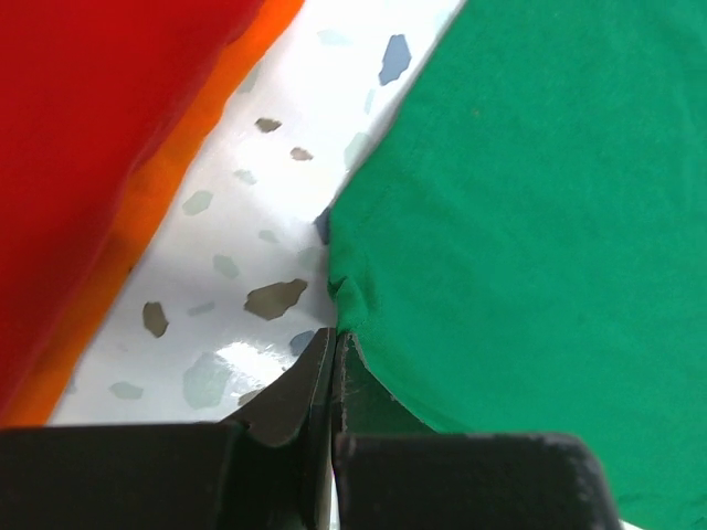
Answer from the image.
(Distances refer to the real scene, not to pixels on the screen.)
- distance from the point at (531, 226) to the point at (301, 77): 0.14 metres
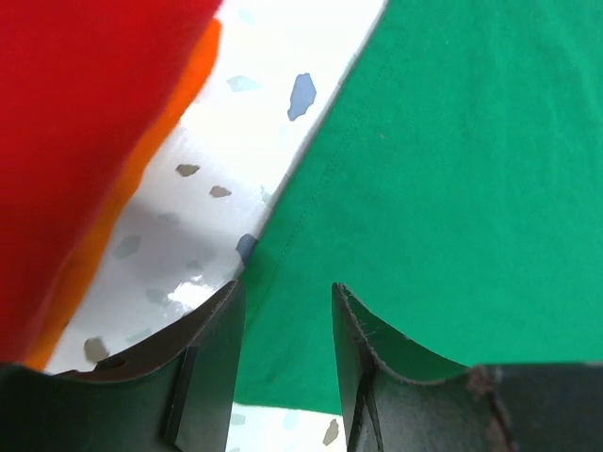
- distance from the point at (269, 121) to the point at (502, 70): 0.15 metres
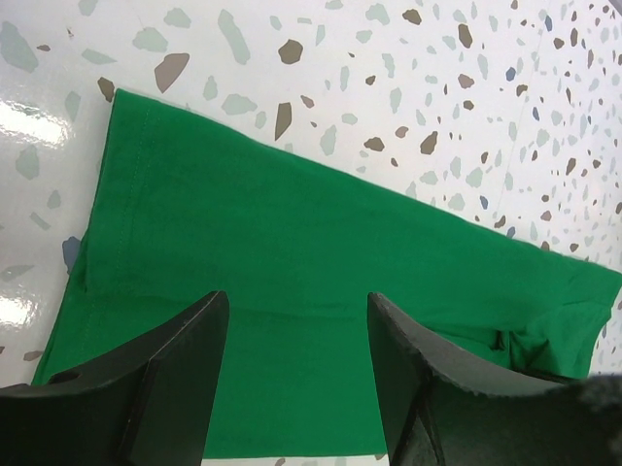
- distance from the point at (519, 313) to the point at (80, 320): 0.40 metres
